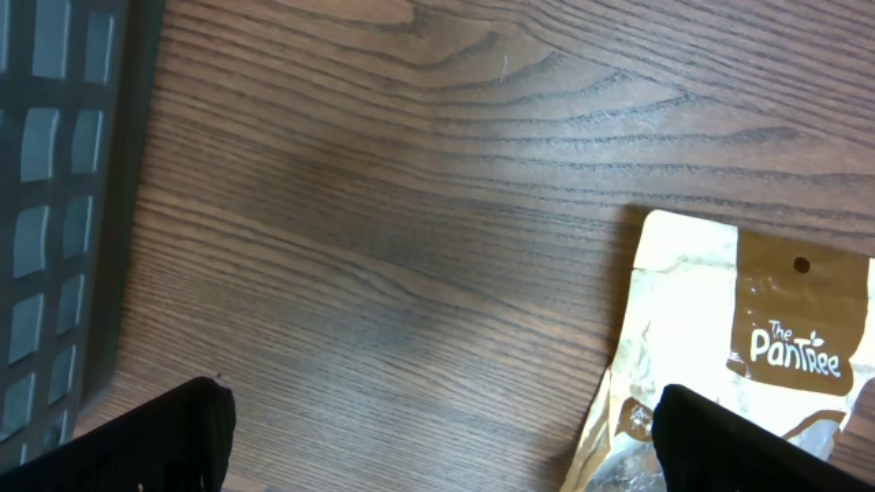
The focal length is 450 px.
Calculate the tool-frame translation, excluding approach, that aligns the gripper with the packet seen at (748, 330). Right 15.7cm, down 6.3cm.
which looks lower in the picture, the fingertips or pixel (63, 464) Pixel (63, 464).
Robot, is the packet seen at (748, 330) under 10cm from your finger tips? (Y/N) N.
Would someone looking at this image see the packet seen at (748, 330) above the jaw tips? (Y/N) Y.
